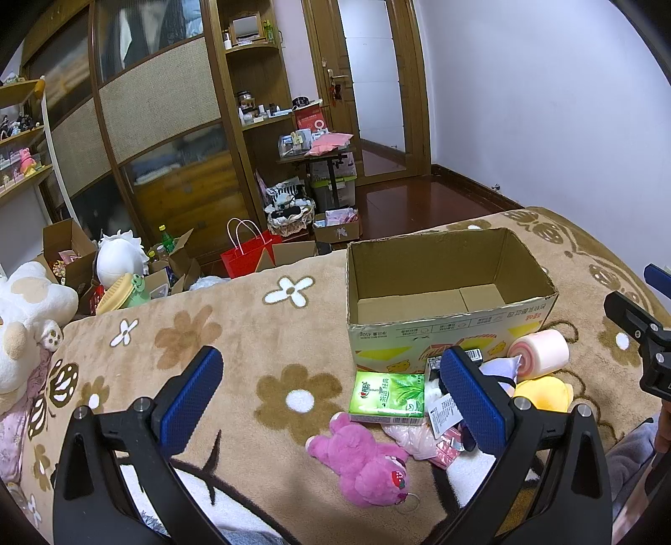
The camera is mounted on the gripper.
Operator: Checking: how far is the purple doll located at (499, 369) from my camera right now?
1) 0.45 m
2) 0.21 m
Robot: 2) 0.21 m
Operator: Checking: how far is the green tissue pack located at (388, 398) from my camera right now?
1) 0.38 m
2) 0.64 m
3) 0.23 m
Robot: 3) 0.23 m
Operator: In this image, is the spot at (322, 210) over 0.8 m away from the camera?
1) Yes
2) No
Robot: 1) Yes
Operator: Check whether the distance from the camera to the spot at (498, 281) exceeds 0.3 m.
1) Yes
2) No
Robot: 1) Yes
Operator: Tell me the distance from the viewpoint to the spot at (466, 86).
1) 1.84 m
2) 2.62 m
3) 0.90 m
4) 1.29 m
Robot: 4) 1.29 m
